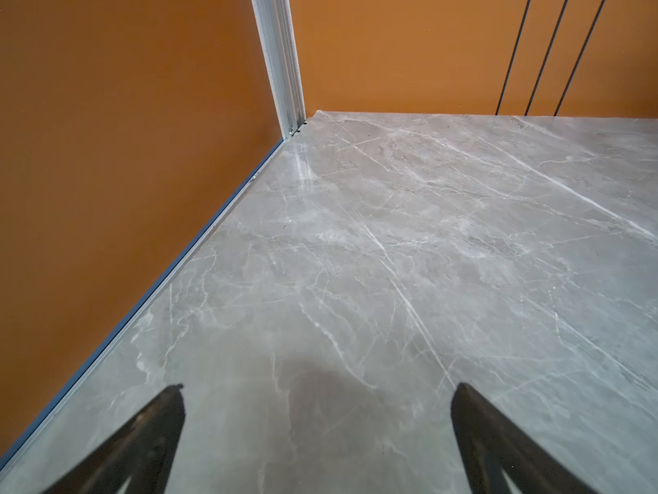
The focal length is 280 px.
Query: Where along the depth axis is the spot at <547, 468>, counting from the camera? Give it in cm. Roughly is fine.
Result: 7 centimetres.
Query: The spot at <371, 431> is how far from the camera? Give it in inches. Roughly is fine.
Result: 7 inches.
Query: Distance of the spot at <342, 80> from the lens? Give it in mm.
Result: 464 millimetres.
